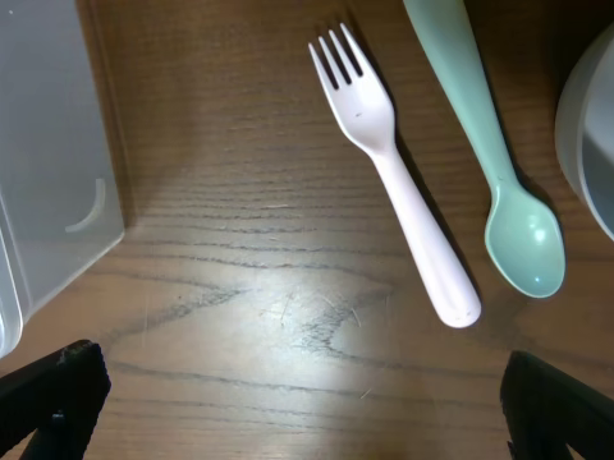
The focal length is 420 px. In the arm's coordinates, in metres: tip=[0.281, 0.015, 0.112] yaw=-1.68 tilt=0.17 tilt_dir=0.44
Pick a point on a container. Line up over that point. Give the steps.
Container: at (13, 63)
Spot straight below the gripper: (321, 228)
Error right in the image ~ -0.126 m
Error up in the image ~ 0.078 m
Image right, in the arm's axes = (cos(yaw), sin(yaw)) = (cos(-1.68), sin(-1.68)) = (-0.109, -0.994)
Image up, in the arm's axes = (-sin(yaw), cos(yaw)) = (0.994, -0.109)
Move = error right * image right + error up * image up = -0.126 * (-0.109, -0.994) + 0.078 * (0.994, -0.109) = (0.091, 0.117) m
Goal = tip + move = (0.281, 0.015) + (0.091, 0.117) = (0.372, 0.132) m
Length of the move = sqrt(0.091**2 + 0.117**2) = 0.148 m
Already lined up (within 0.02 m)? 0.148 >= 0.02, so no
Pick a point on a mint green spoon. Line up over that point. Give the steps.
Mint green spoon: at (522, 234)
Spot straight below the gripper: (321, 228)
Error right in the image ~ 0.096 m
Error up in the image ~ 0.004 m
Image right, in the arm's axes = (cos(yaw), sin(yaw)) = (cos(-1.68), sin(-1.68)) = (-0.109, -0.994)
Image up, in the arm's axes = (-sin(yaw), cos(yaw)) = (0.994, -0.109)
Move = error right * image right + error up * image up = 0.096 * (-0.109, -0.994) + 0.004 * (0.994, -0.109) = (-0.006, -0.096) m
Goal = tip + move = (0.281, 0.015) + (-0.006, -0.096) = (0.275, -0.081) m
Length of the move = sqrt((-0.006)**2 + (-0.096)**2) = 0.096 m
Already lined up (within 0.02 m)? 0.096 >= 0.02, so no
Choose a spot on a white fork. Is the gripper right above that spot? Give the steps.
White fork: at (357, 96)
Spot straight below the gripper: (321, 228)
Error right in the image ~ 0.016 m
Error up in the image ~ 0.065 m
Image right, in the arm's axes = (cos(yaw), sin(yaw)) = (cos(-1.68), sin(-1.68)) = (-0.109, -0.994)
Image up, in the arm's axes = (-sin(yaw), cos(yaw)) = (0.994, -0.109)
Move = error right * image right + error up * image up = 0.016 * (-0.109, -0.994) + 0.065 * (0.994, -0.109) = (0.063, -0.023) m
Goal = tip + move = (0.281, 0.015) + (0.063, -0.023) = (0.344, -0.008) m
Length of the move = sqrt(0.063**2 + (-0.023)**2) = 0.067 m
Lined up (within 0.02 m)? 0.067 >= 0.02, so no
